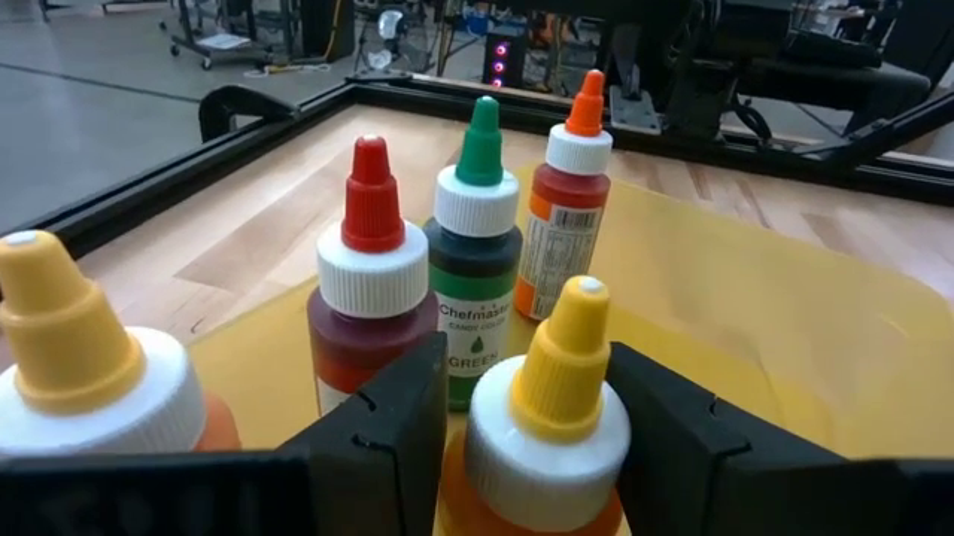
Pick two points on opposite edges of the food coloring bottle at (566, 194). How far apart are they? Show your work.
Real size ≈ 3.2 cm
Endpoints: (532, 188), (604, 202)
Size in the image = √((604 - 532)² + (202 - 188)²) = 73 px
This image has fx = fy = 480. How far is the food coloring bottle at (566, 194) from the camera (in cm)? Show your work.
Depth = focal length × real size / size in the image = 480 × 3.2 / 73 = 21.0 cm
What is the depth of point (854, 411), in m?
0.22
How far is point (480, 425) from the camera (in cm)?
7.6
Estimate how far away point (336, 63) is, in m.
3.71
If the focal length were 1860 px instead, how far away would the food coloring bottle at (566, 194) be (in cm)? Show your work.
Depth = focal length × real size / size in the image = 1860 × 3.2 / 73 = 81.5 cm
